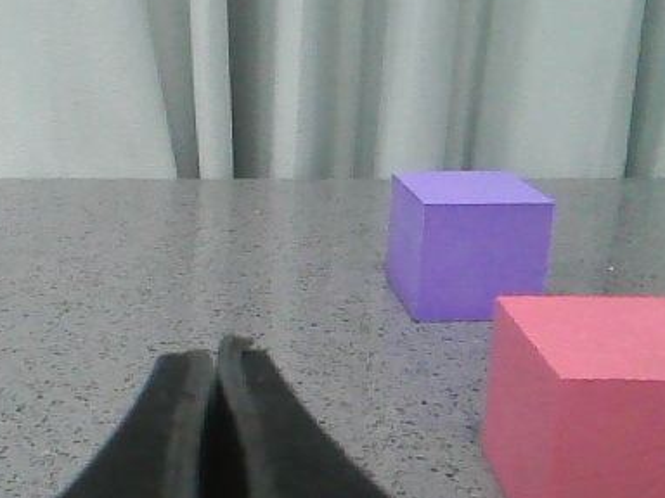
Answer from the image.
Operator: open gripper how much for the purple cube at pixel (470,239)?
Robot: About 0.08 metres, judging by the image.
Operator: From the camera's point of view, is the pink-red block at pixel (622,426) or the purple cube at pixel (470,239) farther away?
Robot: That's the purple cube.
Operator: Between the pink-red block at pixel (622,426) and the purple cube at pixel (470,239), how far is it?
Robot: Estimated: 0.17 metres.
